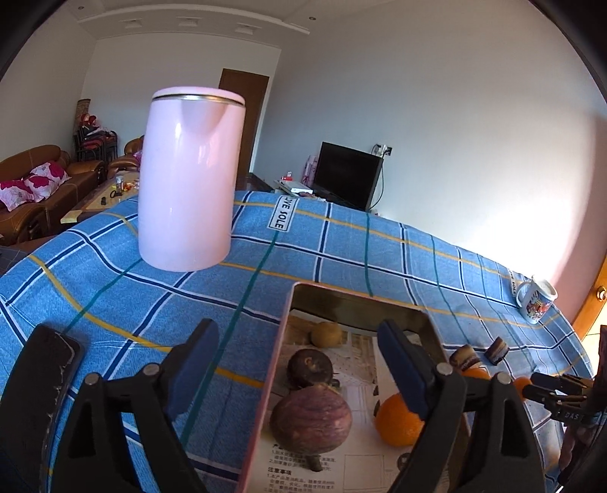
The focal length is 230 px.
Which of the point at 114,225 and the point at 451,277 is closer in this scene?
the point at 114,225

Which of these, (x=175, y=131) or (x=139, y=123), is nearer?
(x=175, y=131)

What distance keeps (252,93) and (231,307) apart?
4455 millimetres

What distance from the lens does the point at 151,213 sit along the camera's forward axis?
226 mm

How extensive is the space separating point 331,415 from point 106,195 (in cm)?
183.7

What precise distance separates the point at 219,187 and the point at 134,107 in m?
4.113

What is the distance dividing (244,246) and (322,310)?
0.558 ft

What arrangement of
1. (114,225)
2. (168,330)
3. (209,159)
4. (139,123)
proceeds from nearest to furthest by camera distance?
(168,330), (209,159), (114,225), (139,123)

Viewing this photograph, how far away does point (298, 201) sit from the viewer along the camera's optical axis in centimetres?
42.2

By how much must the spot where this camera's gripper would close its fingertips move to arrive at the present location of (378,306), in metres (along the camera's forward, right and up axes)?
(0.093, 0.083, -0.013)

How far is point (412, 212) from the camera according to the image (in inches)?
56.84

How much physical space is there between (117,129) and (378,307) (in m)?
4.349

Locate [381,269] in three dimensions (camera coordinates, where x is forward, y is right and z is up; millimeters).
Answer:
(371, 141, -17)

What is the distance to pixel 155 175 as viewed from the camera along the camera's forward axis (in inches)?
8.10

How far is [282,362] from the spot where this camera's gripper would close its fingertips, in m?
0.074

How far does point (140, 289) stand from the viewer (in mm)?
210

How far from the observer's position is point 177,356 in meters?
0.075

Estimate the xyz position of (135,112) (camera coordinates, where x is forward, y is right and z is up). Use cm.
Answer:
(250.0, -262.4, 238.8)

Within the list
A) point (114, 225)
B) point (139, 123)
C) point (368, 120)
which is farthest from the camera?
point (139, 123)

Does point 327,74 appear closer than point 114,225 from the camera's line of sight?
No

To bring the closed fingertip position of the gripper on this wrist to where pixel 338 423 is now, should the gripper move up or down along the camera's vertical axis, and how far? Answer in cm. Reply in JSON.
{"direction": "down", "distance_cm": 5.4}

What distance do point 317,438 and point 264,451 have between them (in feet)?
0.142

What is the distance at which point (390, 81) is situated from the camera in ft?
4.538

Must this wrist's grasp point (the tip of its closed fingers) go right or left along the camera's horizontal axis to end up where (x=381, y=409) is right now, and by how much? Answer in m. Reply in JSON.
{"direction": "right", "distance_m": 0.062}

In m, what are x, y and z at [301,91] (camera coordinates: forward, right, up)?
(2.584, 0.061, 2.310)

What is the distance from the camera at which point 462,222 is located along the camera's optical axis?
1121 millimetres

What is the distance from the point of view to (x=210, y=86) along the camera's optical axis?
9.632ft
